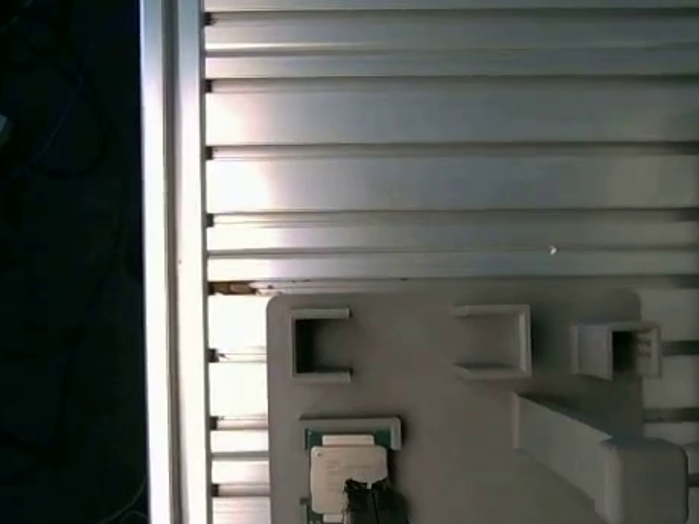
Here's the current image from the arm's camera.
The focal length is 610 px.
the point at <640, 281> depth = 36 centimetres.
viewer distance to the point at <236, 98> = 36 centimetres.
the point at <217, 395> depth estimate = 35 centimetres.
